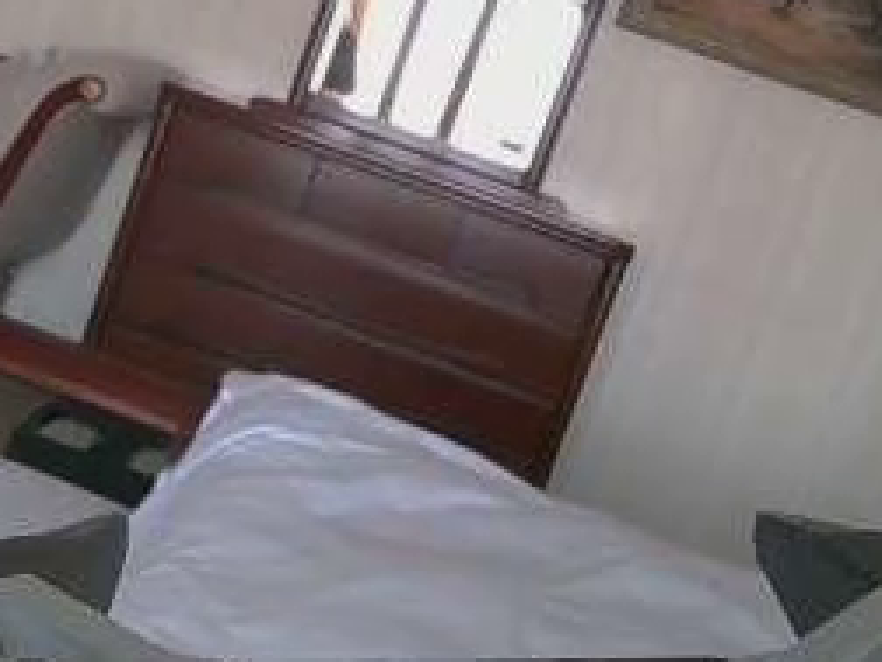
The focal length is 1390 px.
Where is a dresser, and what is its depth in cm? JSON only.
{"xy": [288, 243], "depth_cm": 324.4}
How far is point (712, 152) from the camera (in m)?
3.604
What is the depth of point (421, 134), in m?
3.617
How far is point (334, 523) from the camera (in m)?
1.346
